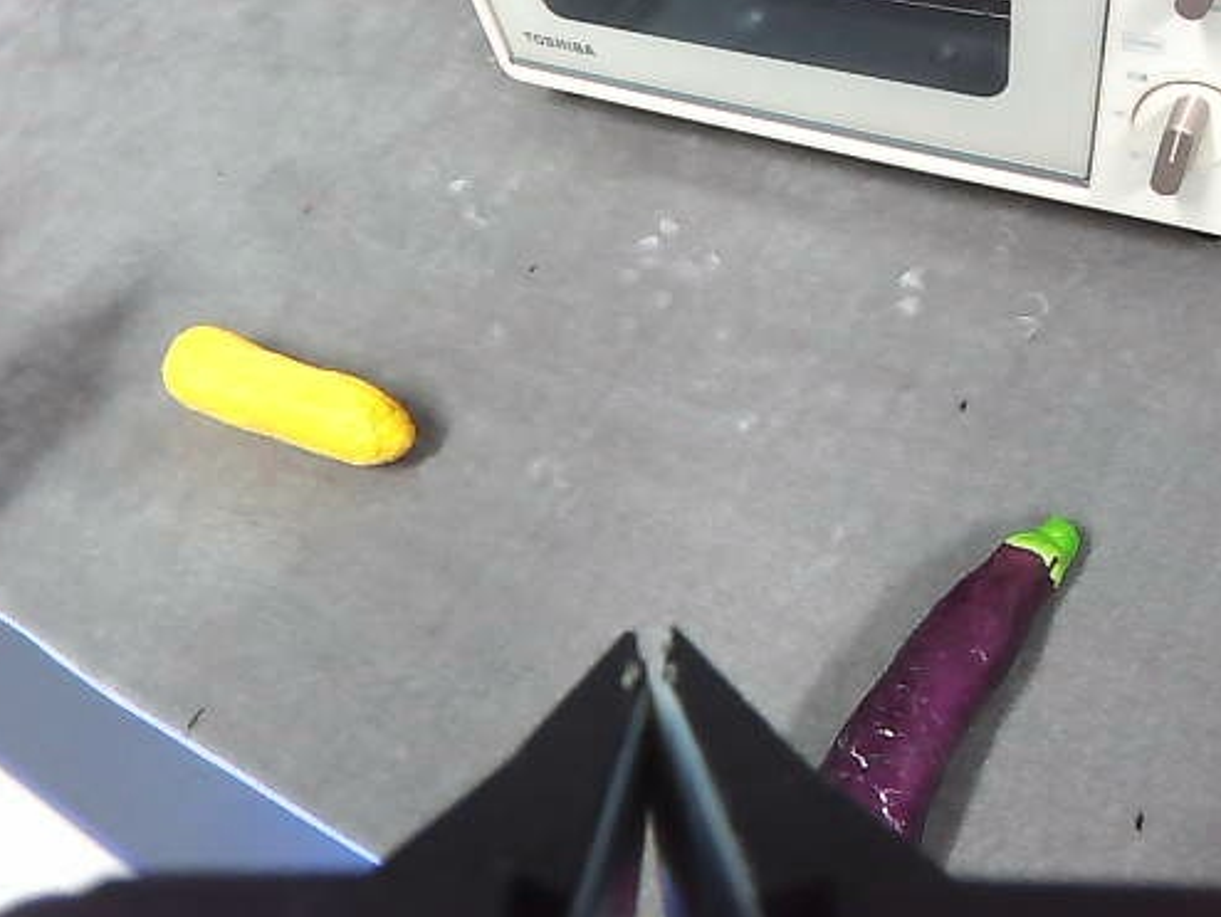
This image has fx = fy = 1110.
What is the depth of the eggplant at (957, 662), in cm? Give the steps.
Real span ≈ 3.1 cm
Opposite edges: (911, 637), (997, 685)
Span in pixels = √((997 − 911)² + (685 − 637)²) = 98 px
Distance = focal length × real span / span in pixels = 1110 × 3.1 / 98 = 35.1 cm
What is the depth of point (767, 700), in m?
0.398
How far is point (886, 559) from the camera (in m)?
0.416
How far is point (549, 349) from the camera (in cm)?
50.7
